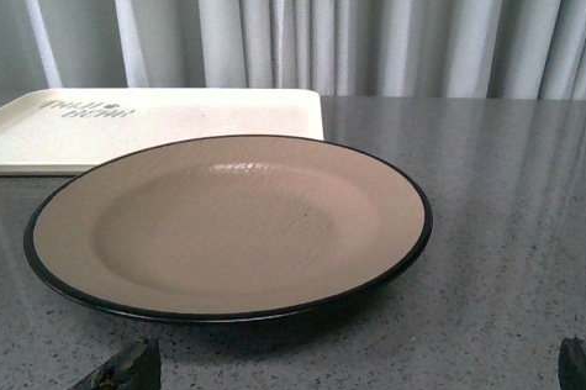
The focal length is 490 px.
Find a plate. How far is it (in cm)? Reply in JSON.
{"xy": [243, 226], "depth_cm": 32.0}
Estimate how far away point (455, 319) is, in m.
0.27
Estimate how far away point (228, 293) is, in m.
0.27
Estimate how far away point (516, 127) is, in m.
0.58
